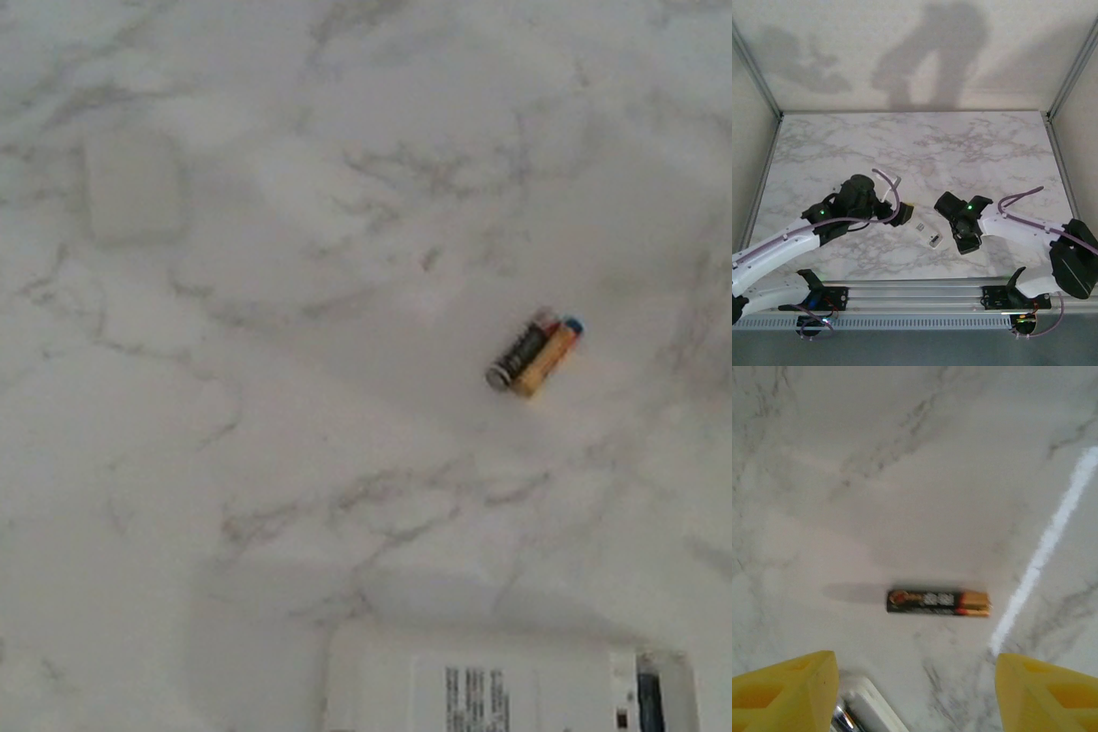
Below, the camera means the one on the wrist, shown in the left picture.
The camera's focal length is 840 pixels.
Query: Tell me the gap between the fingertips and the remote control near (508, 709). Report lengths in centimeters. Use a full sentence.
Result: The gap from the gripper tips to the remote control near (508, 709) is around 18.3 cm.
